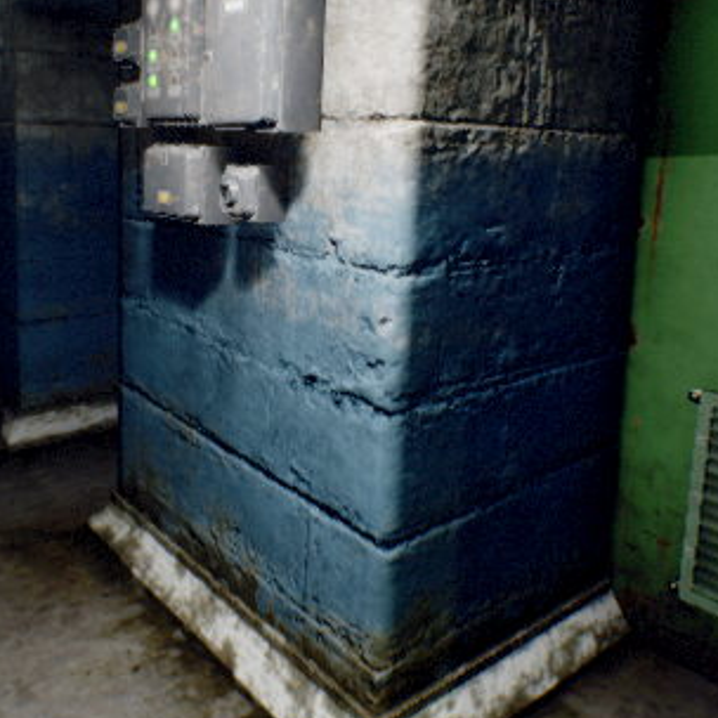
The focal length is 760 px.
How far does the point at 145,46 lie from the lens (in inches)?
79.9

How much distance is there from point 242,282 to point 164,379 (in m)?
0.61

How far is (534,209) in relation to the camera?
1996 millimetres

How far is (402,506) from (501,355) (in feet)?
1.54

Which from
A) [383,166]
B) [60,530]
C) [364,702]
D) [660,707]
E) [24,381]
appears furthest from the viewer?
[24,381]

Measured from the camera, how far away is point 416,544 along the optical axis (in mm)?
1970

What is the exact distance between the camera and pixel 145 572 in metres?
2.70

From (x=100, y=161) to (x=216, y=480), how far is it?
204 centimetres

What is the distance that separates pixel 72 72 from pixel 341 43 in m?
2.30

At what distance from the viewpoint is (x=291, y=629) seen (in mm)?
2222

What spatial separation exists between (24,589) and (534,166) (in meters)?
2.16

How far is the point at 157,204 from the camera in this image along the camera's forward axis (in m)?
2.11

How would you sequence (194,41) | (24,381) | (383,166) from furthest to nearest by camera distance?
(24,381) > (194,41) > (383,166)

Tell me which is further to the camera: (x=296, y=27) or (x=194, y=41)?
(x=194, y=41)

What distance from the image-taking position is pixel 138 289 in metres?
2.62

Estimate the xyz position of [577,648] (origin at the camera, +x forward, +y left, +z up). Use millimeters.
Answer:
(2512, -632, -832)

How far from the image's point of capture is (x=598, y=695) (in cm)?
243

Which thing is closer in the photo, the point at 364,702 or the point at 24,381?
the point at 364,702

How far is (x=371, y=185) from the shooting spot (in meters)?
1.71

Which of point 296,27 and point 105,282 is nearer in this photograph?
point 296,27

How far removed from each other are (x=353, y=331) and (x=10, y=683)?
4.71 feet

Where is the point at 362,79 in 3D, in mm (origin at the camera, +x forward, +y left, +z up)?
(1668, -6, 649)

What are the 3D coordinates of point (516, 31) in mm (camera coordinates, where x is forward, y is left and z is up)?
(1780, -377, 800)
